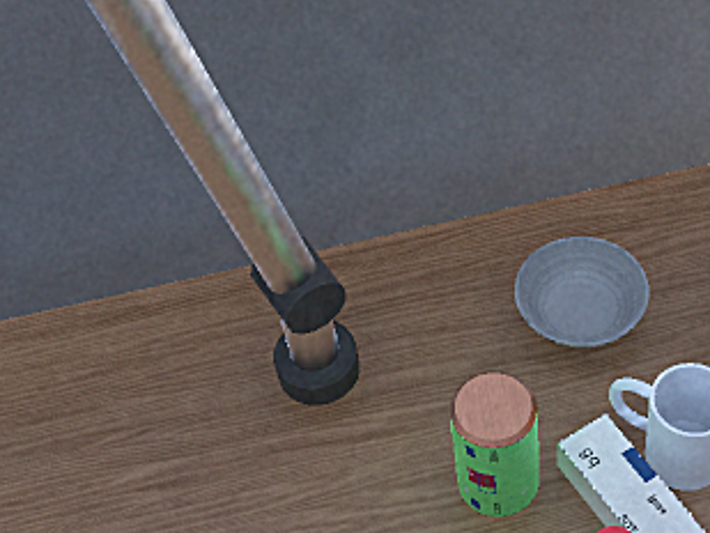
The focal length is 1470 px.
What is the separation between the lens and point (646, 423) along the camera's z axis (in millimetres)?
1193

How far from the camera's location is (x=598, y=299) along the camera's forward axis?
4.250ft

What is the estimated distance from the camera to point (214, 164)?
100.0cm

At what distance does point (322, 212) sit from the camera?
1518mm

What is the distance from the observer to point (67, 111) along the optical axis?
1.336 meters
